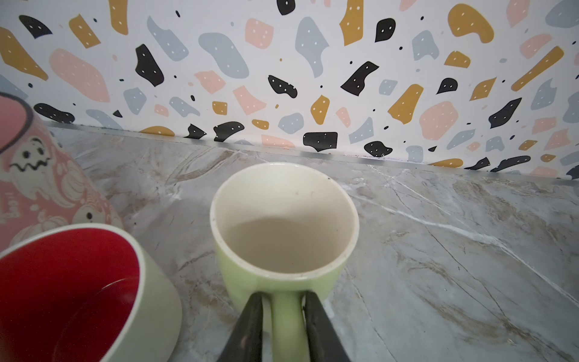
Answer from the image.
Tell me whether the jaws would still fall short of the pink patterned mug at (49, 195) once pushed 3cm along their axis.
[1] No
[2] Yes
2
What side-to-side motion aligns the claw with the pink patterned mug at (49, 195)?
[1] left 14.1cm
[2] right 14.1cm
1
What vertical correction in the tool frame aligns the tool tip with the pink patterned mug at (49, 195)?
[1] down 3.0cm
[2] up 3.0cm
2
